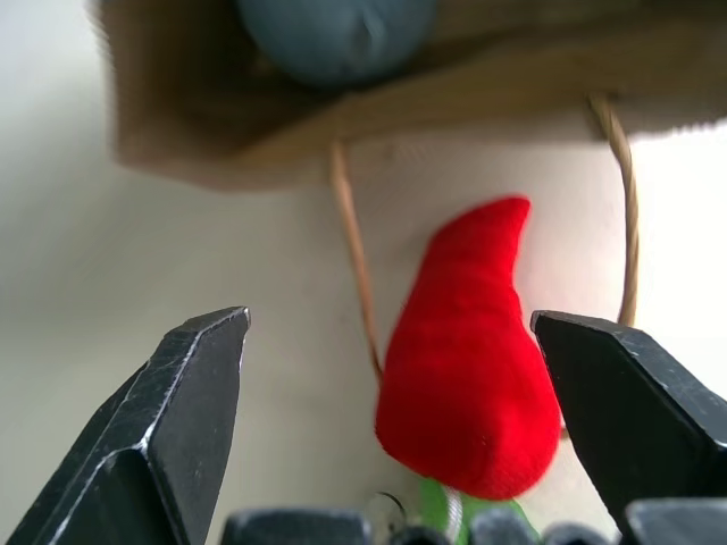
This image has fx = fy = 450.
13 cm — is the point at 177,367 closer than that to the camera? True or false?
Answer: True
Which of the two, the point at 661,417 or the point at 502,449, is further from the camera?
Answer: point at 502,449
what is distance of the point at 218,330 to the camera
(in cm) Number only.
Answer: 8
